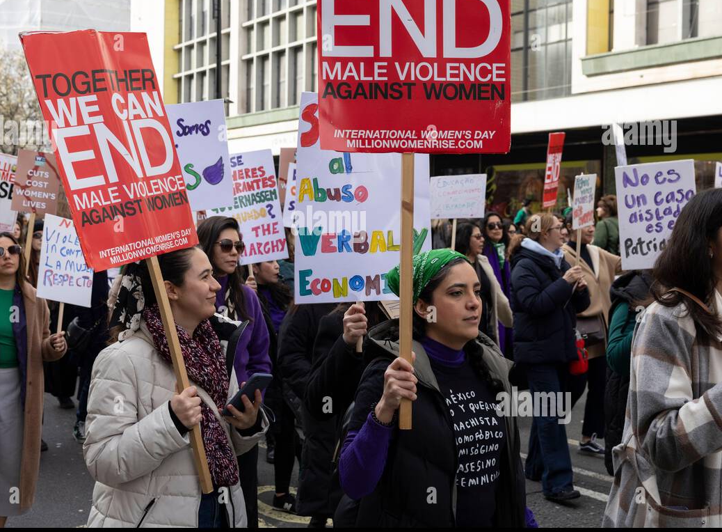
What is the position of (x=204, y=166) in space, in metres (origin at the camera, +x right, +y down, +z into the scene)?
(-1.15, -0.73, 6.98)

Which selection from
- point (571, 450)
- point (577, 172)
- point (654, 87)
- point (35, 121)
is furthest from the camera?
point (35, 121)

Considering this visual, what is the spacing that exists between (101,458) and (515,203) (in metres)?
24.1

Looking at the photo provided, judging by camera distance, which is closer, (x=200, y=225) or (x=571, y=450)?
(x=200, y=225)

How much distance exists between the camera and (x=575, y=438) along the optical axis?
8459 millimetres

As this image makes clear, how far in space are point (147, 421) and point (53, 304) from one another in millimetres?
6664

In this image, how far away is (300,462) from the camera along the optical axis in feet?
19.0

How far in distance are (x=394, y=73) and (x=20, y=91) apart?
41272 mm

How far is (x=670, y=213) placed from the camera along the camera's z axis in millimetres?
6553

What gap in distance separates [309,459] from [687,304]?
9.66 feet

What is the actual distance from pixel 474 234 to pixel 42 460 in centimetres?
403

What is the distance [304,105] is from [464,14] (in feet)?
8.41

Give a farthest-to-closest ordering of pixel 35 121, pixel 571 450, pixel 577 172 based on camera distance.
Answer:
1. pixel 35 121
2. pixel 577 172
3. pixel 571 450

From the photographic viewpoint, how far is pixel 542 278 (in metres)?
6.99

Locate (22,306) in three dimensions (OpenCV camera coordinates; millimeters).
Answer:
(-2056, 248, 5736)

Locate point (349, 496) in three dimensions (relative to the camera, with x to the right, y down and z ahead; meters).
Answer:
(-0.04, 0.74, 3.07)

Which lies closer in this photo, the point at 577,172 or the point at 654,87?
the point at 654,87

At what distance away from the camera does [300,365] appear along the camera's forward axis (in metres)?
5.93

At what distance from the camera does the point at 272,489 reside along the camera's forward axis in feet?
23.1

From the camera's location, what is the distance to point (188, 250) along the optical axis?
3.66 meters

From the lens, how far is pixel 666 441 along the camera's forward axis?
9.33ft

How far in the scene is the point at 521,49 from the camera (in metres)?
25.0

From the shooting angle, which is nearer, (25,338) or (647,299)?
(647,299)
